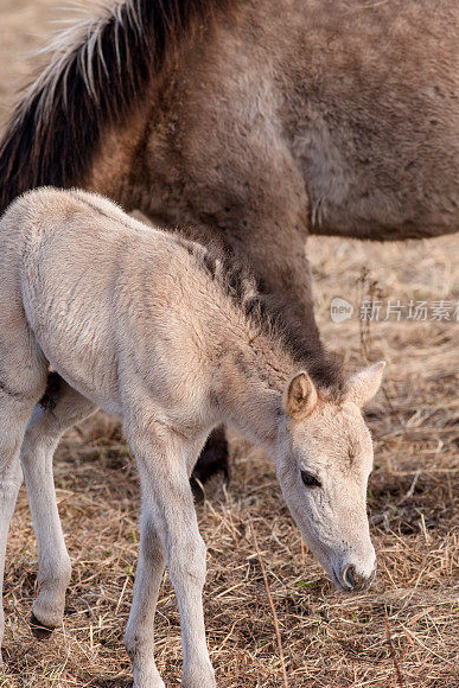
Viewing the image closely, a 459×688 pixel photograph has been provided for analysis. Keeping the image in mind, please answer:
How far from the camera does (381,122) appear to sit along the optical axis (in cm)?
936

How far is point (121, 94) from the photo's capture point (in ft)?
30.6

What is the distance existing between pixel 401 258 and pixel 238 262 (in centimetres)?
817

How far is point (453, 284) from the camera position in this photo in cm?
1398

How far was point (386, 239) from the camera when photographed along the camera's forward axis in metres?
10.00

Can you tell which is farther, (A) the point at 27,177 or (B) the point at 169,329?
(A) the point at 27,177

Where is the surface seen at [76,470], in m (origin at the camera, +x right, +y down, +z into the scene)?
(-0.75, 0.62, 10.13)

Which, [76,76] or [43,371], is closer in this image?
[43,371]

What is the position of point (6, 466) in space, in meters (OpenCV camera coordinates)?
(-0.80, 0.44, 7.33)

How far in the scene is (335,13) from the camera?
31.3 feet

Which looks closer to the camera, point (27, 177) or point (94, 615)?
point (94, 615)

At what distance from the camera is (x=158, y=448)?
21.2 feet

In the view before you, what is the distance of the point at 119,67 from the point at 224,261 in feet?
8.84

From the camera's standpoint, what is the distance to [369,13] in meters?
9.50

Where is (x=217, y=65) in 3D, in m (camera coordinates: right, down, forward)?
(-0.05, -1.28, 9.47)

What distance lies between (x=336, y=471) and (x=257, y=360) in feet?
2.34

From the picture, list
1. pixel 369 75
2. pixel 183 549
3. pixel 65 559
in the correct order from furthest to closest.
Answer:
pixel 369 75
pixel 65 559
pixel 183 549

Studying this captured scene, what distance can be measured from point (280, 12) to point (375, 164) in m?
0.87

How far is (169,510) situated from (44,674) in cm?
92

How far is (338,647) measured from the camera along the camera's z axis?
7.34 m

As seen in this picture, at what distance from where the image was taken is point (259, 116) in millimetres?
9409

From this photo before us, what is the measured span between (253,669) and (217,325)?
125cm

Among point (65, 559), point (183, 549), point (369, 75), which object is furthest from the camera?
point (369, 75)
